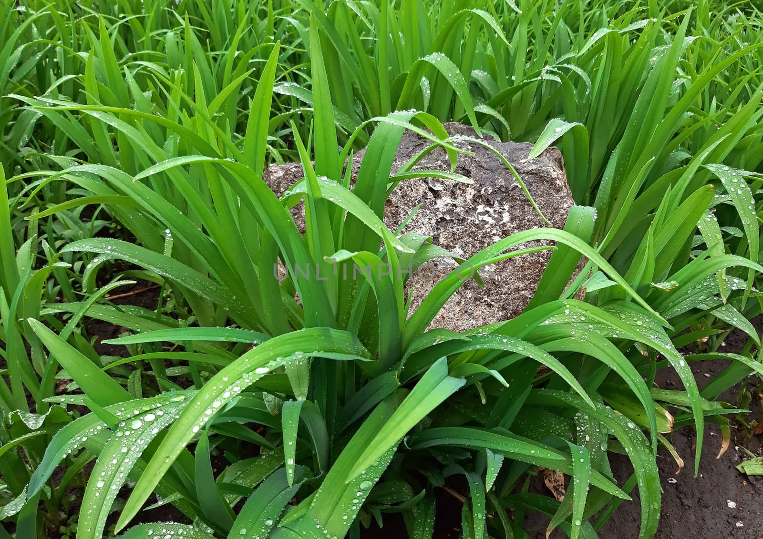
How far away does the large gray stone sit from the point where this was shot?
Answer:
33.8 inches
